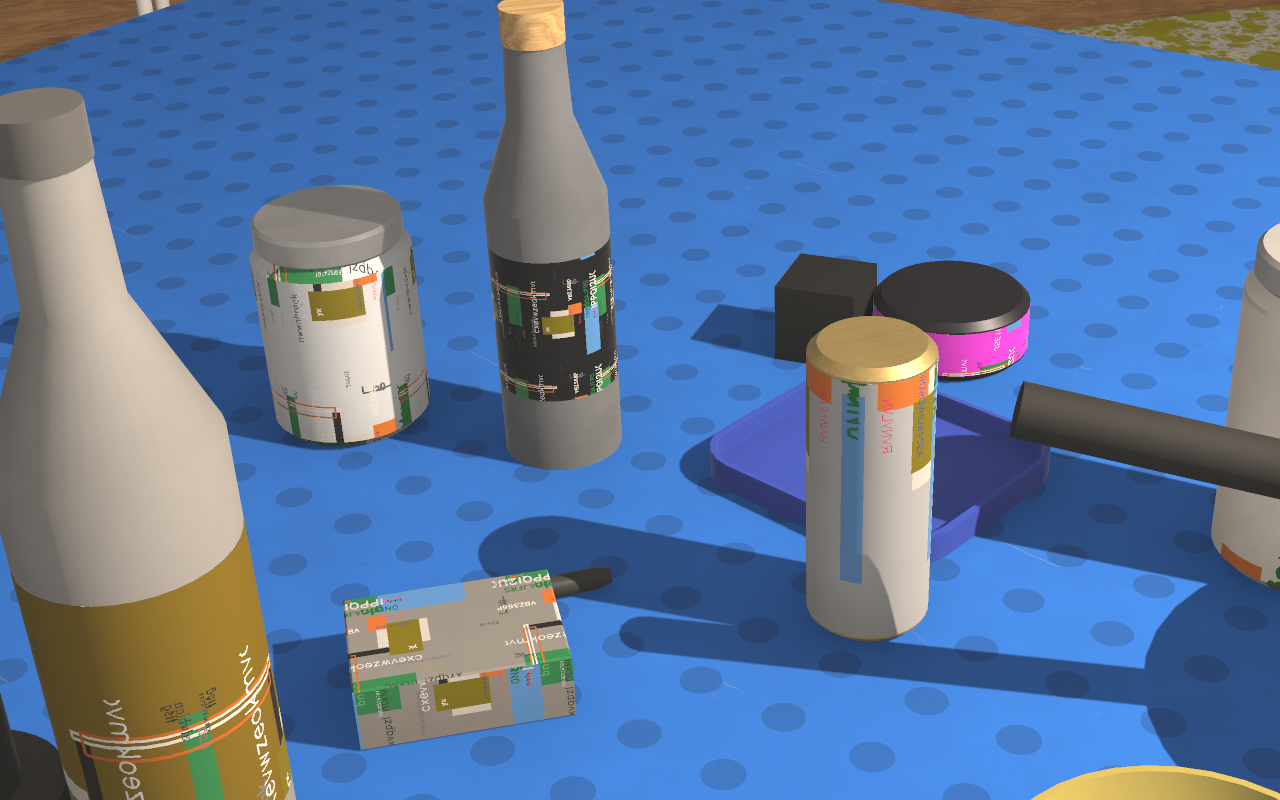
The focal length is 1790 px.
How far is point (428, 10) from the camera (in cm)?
158.2
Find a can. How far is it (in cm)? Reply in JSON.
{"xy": [869, 475], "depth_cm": 72.3}
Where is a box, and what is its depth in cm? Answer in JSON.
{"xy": [457, 659], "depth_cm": 72.3}
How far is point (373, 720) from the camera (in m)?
0.716
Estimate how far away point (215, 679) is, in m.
0.590
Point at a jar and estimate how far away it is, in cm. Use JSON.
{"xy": [339, 314], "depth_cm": 88.8}
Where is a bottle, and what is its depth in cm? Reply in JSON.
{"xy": [550, 257], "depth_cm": 84.4}
